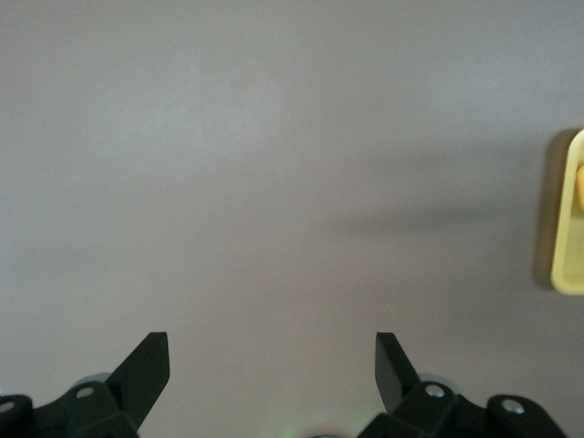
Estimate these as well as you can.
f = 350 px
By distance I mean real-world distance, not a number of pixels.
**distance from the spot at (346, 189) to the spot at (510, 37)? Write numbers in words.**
Thirty-one centimetres

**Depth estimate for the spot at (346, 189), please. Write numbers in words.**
Fifty-six centimetres

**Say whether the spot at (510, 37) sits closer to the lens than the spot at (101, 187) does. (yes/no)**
Yes

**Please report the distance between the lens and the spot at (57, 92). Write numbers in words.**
Fifty-five centimetres

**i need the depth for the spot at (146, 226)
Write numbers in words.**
Sixty centimetres

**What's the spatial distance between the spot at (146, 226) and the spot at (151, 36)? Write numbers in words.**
Thirty centimetres

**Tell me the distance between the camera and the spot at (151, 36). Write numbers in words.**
Fifty-two centimetres

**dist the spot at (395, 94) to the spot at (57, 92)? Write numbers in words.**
Fifty-two centimetres

